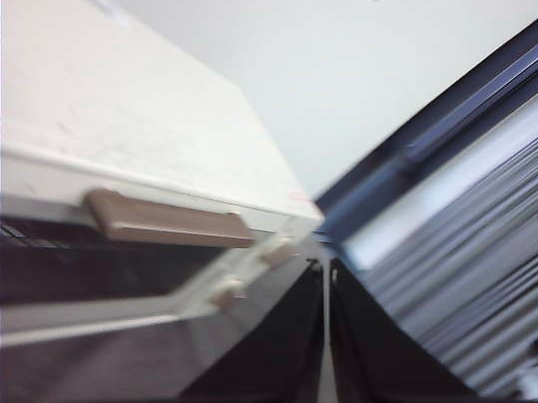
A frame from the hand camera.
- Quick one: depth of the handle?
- 266 mm
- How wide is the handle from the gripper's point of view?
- 25 mm
